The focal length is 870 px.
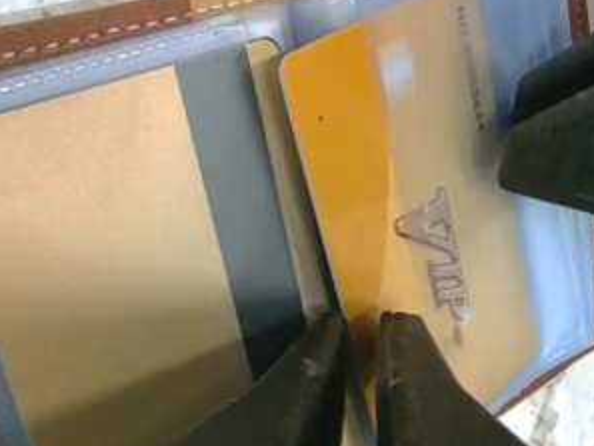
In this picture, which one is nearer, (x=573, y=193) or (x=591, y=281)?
(x=573, y=193)

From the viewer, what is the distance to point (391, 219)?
0.508ft

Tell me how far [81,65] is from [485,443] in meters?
0.07

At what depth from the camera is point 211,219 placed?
0.14m

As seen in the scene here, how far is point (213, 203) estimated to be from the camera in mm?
137

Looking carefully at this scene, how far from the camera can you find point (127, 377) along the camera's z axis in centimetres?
13.1

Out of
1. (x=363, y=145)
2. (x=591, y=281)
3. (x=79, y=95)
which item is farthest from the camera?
(x=591, y=281)

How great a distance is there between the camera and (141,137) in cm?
12.8

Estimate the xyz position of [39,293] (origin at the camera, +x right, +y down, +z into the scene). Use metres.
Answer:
(-0.034, 0.009, 0.123)

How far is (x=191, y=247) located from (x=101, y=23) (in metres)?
0.04

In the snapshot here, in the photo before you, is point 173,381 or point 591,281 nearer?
point 173,381

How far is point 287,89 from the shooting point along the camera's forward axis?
138mm

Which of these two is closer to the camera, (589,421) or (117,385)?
(117,385)

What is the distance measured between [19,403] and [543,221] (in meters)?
0.11

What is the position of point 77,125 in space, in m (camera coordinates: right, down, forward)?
(-0.030, -0.013, 0.123)

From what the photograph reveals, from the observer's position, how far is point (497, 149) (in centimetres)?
17.1

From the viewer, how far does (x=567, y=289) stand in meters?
0.19

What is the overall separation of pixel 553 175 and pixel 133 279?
0.250ft

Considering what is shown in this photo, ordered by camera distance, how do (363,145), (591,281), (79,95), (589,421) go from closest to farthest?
(79,95) < (363,145) < (591,281) < (589,421)

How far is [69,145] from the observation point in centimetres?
12.3

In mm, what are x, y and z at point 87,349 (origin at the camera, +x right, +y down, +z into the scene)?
(-29, 18, 127)

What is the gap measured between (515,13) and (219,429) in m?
0.11
